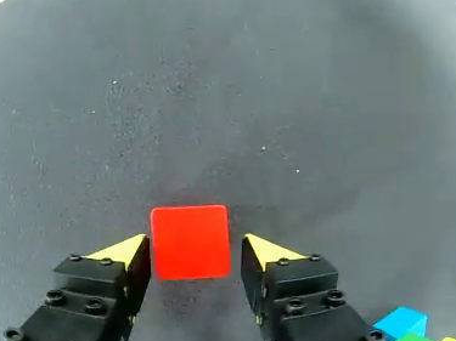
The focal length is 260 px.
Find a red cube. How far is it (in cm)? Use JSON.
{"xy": [190, 236], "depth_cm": 9.6}
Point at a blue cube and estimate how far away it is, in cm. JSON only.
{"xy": [389, 324], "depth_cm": 10.5}
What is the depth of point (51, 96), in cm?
13.7
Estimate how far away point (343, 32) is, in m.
0.167
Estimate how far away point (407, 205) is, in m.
0.138
